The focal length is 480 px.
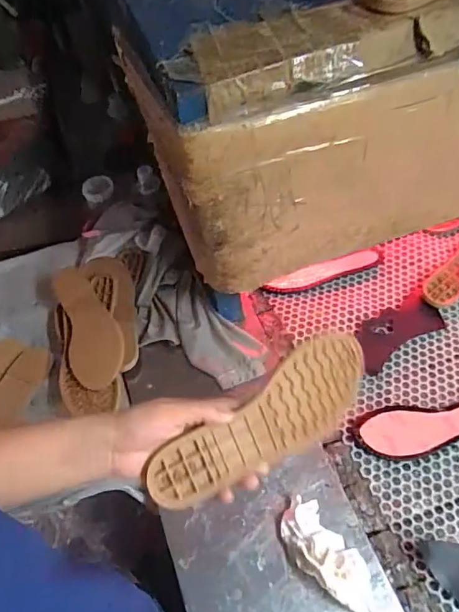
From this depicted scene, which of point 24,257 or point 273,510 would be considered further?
point 24,257

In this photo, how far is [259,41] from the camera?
534 mm

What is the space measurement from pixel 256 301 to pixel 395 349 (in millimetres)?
252

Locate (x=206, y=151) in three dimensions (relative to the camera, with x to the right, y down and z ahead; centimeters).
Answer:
(-2.6, -16.9, 53.4)

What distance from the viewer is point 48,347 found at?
2.573ft

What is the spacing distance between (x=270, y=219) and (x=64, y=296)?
15.64 inches

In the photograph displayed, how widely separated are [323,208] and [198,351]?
292 mm

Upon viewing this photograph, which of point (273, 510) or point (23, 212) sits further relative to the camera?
point (23, 212)

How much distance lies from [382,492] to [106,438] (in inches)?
16.27

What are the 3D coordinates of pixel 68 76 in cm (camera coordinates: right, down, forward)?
(-41.1, -58.2, 124.3)

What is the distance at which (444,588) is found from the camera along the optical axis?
550 mm

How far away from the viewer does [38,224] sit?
1.286 m

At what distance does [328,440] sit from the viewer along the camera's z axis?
2.264ft

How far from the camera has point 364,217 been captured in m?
0.671

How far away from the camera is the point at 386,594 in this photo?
21.31 inches

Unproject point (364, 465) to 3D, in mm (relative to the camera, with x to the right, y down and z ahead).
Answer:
(189, 225, 659)

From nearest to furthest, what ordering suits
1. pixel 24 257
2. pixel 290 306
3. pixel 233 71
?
pixel 233 71 → pixel 290 306 → pixel 24 257

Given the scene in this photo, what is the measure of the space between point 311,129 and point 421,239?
463mm

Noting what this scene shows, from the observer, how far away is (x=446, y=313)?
0.802 meters

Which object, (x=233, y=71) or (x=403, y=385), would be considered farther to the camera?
(x=403, y=385)

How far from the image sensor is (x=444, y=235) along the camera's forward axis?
36.17 inches

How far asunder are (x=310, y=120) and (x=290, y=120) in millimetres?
23

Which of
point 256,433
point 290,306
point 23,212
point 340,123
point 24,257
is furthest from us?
point 23,212
